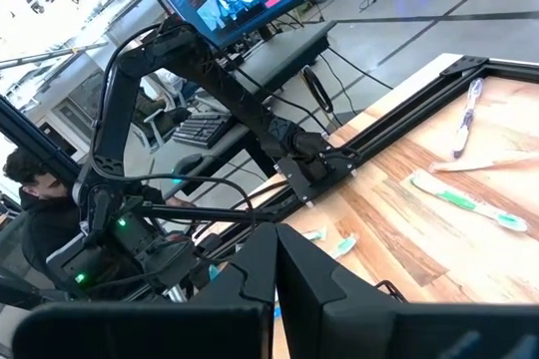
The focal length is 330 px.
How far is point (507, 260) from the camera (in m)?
0.367
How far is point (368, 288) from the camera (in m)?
0.064
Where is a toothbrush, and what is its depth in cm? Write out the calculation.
Location: (424, 180)
Edge pixels: (412, 175), (526, 231)
Span in pixels = sqrt((526 - 412)**2 + (231 - 175)**2) = 127 px
Real span ~ 18.3 cm
Depth = focal length * real span / span in pixels = 330 * 18.3 / 127 = 47.6 cm
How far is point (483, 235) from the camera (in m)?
0.403
